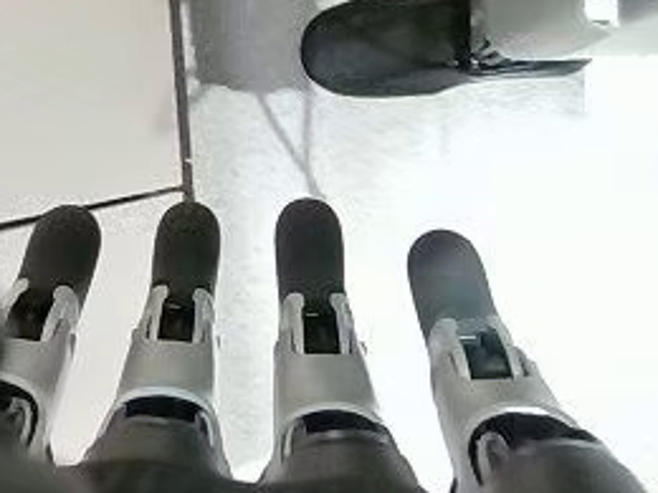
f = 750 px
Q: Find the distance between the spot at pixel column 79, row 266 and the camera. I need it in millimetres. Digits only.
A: 116
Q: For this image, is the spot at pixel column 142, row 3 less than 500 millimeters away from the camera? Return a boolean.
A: True
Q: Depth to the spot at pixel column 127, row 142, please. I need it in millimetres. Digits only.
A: 372
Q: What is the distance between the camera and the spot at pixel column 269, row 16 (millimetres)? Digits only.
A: 503
